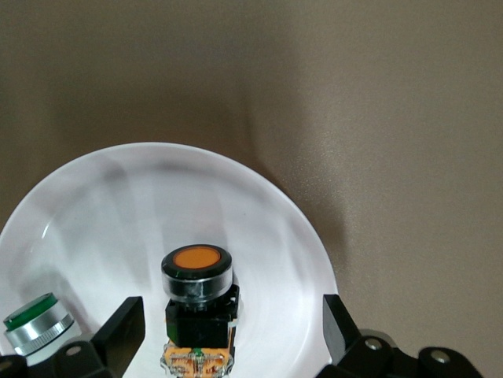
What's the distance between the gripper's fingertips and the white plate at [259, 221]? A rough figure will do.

45mm

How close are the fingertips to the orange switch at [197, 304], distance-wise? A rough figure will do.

26mm

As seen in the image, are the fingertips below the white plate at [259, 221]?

yes

